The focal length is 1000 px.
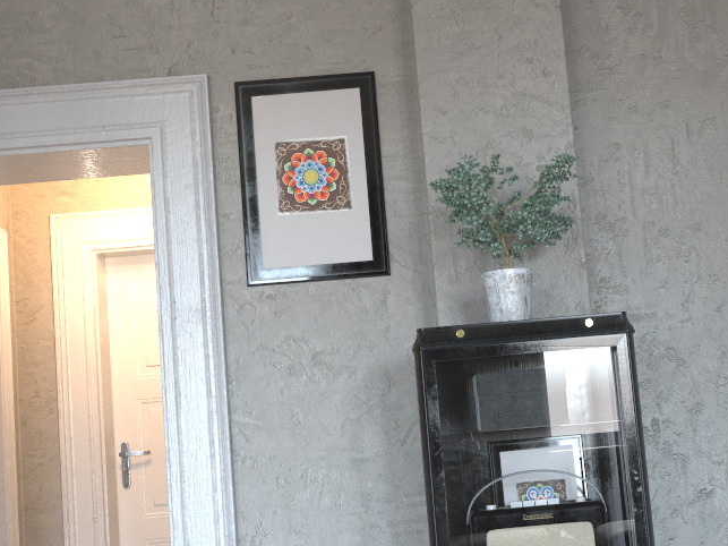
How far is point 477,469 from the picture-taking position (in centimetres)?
252

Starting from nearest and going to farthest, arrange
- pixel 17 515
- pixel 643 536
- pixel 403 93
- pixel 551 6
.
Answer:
pixel 643 536 → pixel 551 6 → pixel 403 93 → pixel 17 515

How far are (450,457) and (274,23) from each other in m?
1.63

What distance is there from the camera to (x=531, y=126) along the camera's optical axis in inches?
121

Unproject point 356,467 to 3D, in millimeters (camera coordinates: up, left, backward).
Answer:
(-612, 25, -3154)

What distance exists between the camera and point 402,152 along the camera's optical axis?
3286mm

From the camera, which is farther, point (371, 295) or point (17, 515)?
point (17, 515)

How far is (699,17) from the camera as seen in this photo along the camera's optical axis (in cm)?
328

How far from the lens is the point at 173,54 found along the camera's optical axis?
3.38 metres

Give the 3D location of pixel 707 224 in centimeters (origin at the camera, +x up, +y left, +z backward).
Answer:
(16, -111, -318)

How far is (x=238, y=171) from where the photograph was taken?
10.9 ft

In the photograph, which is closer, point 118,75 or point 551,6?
point 551,6

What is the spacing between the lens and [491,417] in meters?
2.53

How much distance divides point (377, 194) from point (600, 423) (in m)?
1.13

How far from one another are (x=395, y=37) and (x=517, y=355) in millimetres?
1295

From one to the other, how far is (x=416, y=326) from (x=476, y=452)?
0.75 m

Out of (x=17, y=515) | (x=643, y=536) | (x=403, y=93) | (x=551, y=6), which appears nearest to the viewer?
(x=643, y=536)

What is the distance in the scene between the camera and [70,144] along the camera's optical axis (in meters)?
3.36

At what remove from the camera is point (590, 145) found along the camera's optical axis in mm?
3248

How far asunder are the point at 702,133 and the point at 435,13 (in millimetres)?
956

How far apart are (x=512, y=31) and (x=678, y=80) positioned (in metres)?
0.61

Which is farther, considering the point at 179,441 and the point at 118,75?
the point at 118,75

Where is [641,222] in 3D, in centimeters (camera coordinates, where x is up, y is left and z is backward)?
(16, -90, -320)
